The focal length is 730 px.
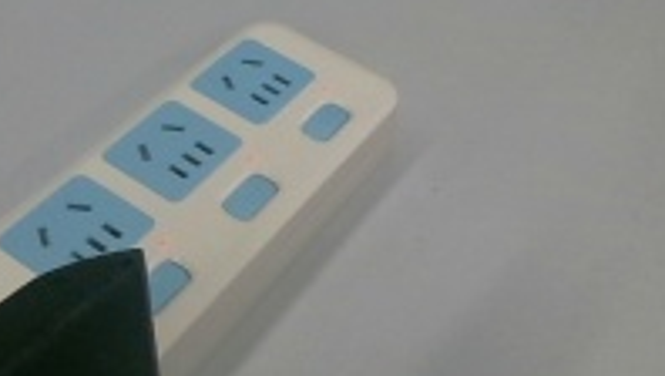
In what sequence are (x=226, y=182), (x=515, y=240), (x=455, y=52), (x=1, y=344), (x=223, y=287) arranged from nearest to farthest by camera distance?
(x=1, y=344)
(x=223, y=287)
(x=226, y=182)
(x=515, y=240)
(x=455, y=52)

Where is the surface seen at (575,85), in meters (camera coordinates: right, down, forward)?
(0.111, -0.047, 0.324)

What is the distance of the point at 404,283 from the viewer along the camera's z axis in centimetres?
26.0

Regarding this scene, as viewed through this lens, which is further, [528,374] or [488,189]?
[488,189]

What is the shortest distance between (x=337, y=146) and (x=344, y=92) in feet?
0.09

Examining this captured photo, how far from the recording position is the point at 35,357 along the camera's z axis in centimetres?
7.0

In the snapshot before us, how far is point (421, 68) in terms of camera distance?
1.076 feet

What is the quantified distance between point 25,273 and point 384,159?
0.13 meters

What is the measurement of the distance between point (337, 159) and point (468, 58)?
0.355 feet

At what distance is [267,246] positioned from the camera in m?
0.24

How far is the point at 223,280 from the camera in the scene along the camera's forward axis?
0.747 ft

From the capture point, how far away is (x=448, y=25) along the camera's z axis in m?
0.35

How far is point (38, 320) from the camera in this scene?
0.246 feet

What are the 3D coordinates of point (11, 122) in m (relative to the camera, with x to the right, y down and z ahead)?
(-0.122, -0.025, 0.304)

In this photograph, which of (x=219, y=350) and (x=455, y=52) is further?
(x=455, y=52)

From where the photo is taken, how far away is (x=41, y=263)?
0.757 ft

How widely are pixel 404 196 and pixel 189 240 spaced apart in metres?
0.09

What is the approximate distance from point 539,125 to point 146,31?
17.6cm

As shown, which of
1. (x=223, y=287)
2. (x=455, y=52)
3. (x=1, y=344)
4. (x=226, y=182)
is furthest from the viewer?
(x=455, y=52)

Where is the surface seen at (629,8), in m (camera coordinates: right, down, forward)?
(0.152, -0.092, 0.359)

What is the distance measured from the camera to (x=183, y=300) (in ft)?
0.73

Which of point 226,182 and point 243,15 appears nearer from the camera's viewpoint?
point 226,182

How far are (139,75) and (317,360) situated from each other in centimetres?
15.0
